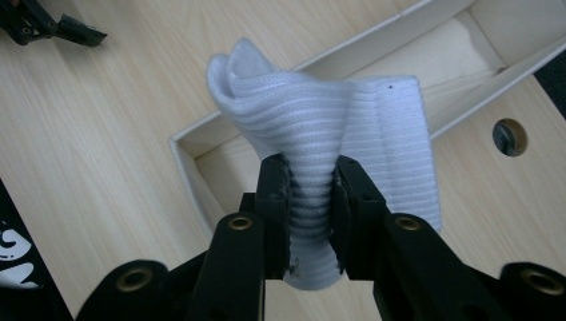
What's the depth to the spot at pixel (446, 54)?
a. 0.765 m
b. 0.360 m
b
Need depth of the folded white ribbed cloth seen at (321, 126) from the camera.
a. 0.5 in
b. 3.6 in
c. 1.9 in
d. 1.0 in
b
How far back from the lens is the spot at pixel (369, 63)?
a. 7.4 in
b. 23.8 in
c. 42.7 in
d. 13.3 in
d
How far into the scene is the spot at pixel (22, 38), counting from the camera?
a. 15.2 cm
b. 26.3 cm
b
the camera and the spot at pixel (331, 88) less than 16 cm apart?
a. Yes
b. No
a
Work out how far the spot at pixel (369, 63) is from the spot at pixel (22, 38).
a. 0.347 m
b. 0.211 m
a
